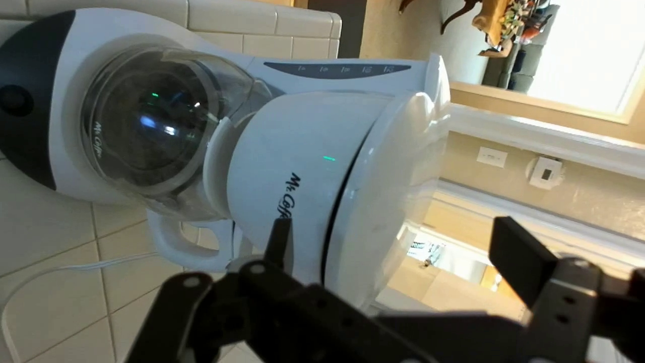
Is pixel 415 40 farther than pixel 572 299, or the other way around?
pixel 415 40

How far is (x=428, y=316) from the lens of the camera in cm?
9.6

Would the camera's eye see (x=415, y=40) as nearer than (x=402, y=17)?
No

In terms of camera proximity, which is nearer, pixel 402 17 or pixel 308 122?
pixel 308 122

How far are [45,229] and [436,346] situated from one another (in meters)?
0.396

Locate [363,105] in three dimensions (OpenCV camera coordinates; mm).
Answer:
(21, -44, 208)

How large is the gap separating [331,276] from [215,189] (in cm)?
11.1

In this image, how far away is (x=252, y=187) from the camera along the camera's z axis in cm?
22.0

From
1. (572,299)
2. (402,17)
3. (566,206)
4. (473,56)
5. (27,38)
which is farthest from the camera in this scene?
(473,56)

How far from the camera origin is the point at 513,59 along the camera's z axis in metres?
5.711

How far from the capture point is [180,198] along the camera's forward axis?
304 mm

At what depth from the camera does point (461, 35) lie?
5134mm

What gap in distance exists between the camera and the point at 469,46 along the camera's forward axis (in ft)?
18.630

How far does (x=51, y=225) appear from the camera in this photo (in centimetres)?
35.7

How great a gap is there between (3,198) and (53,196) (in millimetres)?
38

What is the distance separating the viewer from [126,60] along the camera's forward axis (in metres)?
0.297

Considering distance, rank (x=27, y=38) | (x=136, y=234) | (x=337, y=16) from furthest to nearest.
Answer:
1. (x=337, y=16)
2. (x=136, y=234)
3. (x=27, y=38)

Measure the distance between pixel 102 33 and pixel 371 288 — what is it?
11.31 inches

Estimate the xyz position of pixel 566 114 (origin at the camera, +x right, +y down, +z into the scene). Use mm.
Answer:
(3224, -933, 4944)

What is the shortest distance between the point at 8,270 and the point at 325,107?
337 mm

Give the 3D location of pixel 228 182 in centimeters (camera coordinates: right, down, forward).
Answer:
(-6.2, -0.1, 23.7)

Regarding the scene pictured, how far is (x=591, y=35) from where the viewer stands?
15.573 ft

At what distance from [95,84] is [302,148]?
197 mm
